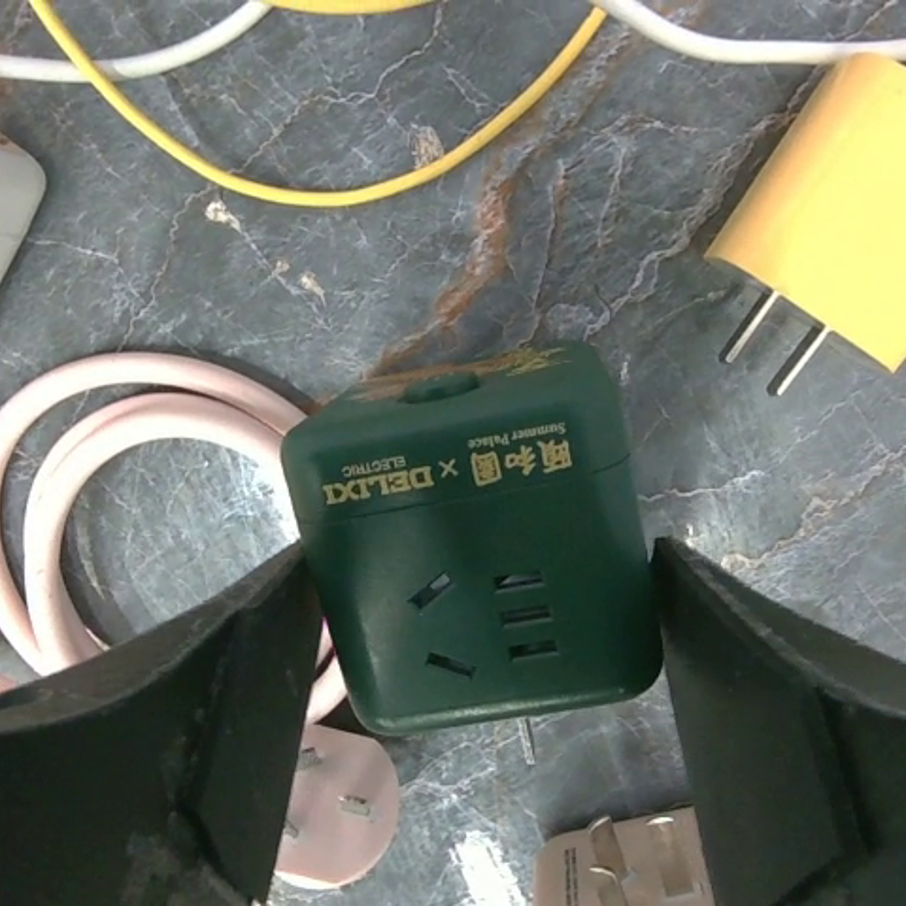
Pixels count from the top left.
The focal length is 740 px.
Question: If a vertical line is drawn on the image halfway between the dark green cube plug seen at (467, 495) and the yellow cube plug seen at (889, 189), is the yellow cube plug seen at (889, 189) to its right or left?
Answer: right

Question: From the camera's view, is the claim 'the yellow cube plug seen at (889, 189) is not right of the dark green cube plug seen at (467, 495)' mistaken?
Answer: yes

